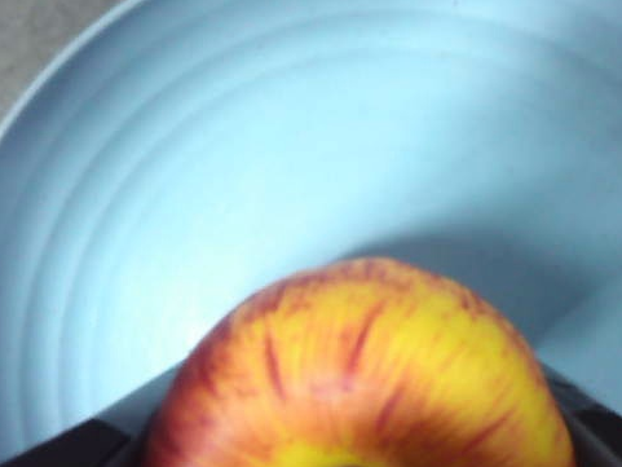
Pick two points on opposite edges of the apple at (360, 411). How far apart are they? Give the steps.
Physical span: about 5.9 cm
Edges: (159, 411), (557, 411)
Apparent span = 557 - 159 = 398 px
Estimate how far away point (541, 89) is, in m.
0.13
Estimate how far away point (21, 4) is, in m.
0.14
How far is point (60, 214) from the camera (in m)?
0.13
